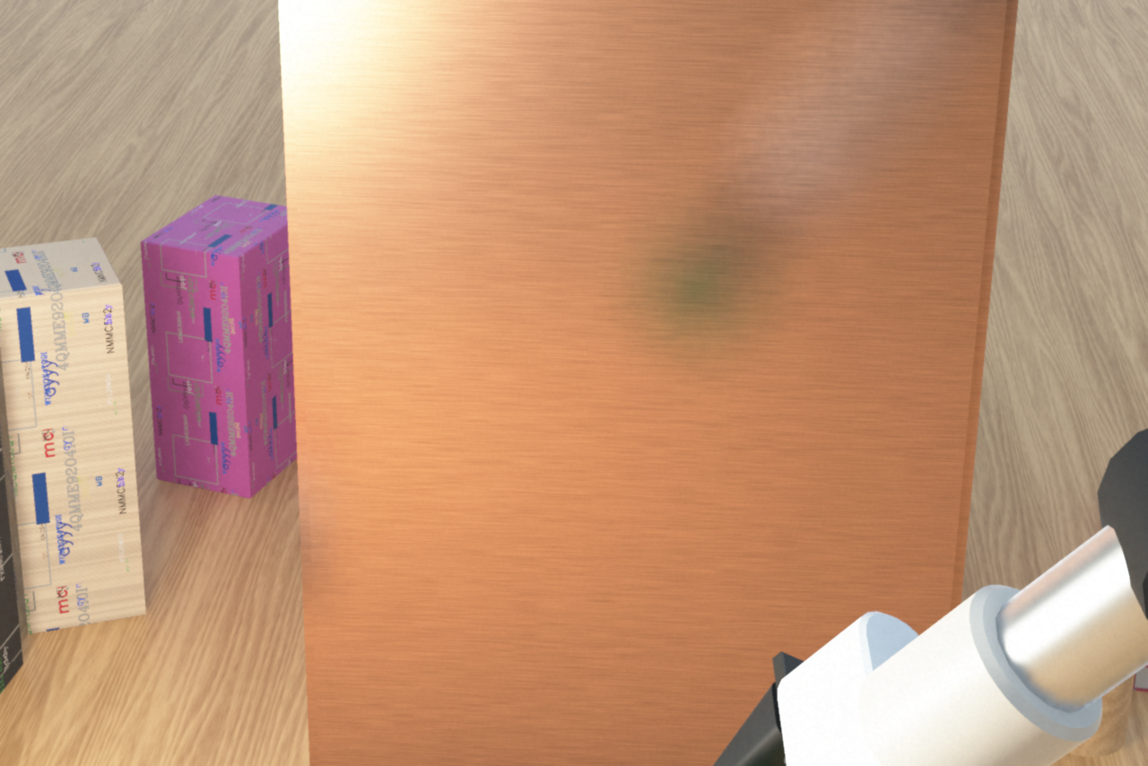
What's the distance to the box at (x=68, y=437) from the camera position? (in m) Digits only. 1.27
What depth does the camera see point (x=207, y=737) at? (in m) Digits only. 1.22
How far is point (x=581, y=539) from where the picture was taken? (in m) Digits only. 1.11
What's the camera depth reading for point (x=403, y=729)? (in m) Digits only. 1.16
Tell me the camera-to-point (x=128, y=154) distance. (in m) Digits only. 2.05
